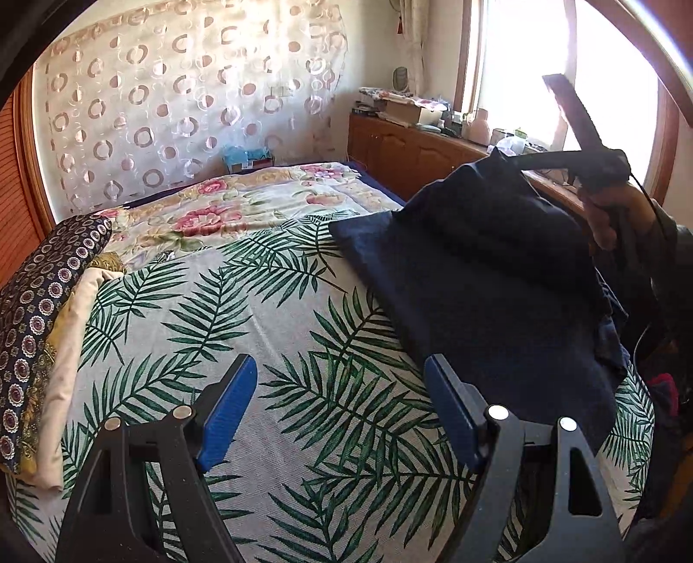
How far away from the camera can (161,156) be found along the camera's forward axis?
131.1 cm

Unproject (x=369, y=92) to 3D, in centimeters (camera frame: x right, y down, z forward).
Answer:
(21.2, -141.9, 151.8)

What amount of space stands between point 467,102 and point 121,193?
2440 mm

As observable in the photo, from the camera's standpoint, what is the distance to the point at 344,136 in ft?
6.153

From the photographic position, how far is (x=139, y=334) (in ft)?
0.576

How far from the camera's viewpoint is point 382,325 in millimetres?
205

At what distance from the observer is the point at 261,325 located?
0.196 meters

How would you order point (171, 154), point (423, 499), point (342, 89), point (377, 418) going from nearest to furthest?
1. point (423, 499)
2. point (377, 418)
3. point (171, 154)
4. point (342, 89)

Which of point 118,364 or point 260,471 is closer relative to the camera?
point 260,471

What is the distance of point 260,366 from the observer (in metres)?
0.171

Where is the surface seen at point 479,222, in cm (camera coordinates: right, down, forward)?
(14.0, -6.9, 23.6)

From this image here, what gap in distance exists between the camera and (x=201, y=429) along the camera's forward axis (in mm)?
66

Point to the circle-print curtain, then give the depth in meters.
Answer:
(186,100), 1.167 meters

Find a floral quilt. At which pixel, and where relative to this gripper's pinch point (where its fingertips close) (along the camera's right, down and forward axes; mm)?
[243,204], offset (-371, -373, 819)

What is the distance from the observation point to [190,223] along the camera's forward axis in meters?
0.832

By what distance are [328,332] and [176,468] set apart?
0.153 meters

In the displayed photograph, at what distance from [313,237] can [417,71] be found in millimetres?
1984

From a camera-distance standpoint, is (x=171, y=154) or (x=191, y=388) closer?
(x=191, y=388)

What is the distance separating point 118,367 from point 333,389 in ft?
0.558
